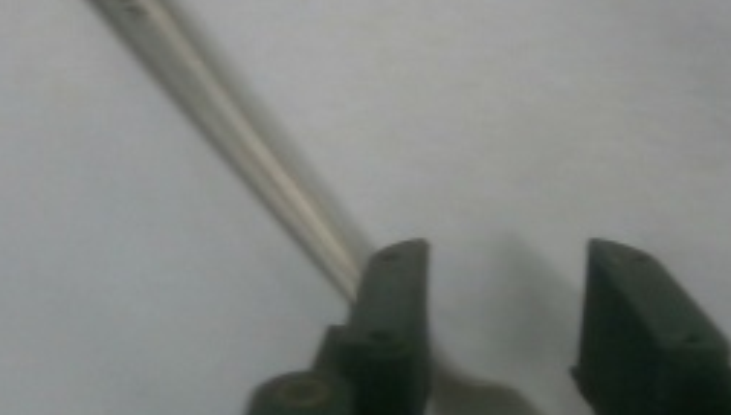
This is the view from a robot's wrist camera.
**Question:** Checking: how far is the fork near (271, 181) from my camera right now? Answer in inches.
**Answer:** 5.2 in

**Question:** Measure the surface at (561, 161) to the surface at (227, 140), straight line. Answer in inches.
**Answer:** 2.7 in

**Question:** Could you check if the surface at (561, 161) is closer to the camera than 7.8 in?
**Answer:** yes

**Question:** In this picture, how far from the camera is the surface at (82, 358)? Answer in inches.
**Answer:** 5.3 in

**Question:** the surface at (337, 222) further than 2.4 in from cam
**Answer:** yes

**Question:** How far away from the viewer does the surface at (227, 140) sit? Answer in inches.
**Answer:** 5.3 in

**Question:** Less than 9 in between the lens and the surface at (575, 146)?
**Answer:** yes

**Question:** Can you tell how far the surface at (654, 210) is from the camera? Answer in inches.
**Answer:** 4.7 in

